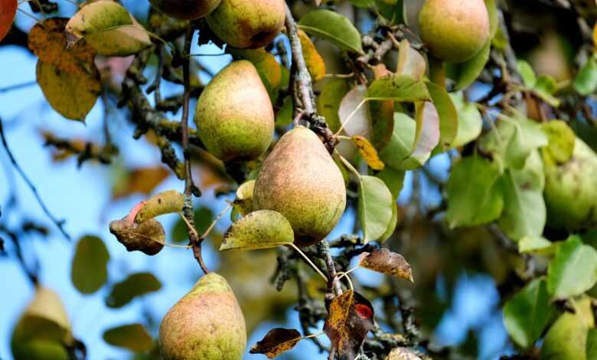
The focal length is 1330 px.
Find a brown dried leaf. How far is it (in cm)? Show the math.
Location: (386, 263)
Opposite edges: (361, 255), (412, 271)
Size in pixels = √((412 − 361)² + (271 − 255)²) = 53 px
Actual size ≈ 3.6 cm
Distance = focal length × actual size ÷ size in pixels = 1330 × 3.6 ÷ 53 = 90.3 cm
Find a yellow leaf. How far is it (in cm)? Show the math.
Location: (311, 57)
Opposite edges: (301, 30), (321, 79)
Size in pixels = √((321 − 301)² + (79 − 30)²) = 53 px
Actual size ≈ 4.5 cm
Distance = focal length × actual size ÷ size in pixels = 1330 × 4.5 ÷ 53 = 112.9 cm
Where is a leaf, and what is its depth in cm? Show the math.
Location: (258, 232)
Opposite edges: (222, 240), (291, 226)
Size in pixels = √((291 − 222)² + (240 − 226)²) = 70 px
Actual size ≈ 4.6 cm
Distance = focal length × actual size ÷ size in pixels = 1330 × 4.6 ÷ 70 = 87.4 cm
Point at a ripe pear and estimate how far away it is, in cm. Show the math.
Location: (302, 186)
Opposite edges: (287, 132), (319, 240)
Size in pixels = √((319 − 287)² + (240 − 132)²) = 113 px
Actual size ≈ 7.4 cm
Distance = focal length × actual size ÷ size in pixels = 1330 × 7.4 ÷ 113 = 87.1 cm
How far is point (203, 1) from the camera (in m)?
0.952
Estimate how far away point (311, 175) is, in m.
0.879
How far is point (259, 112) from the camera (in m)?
0.969
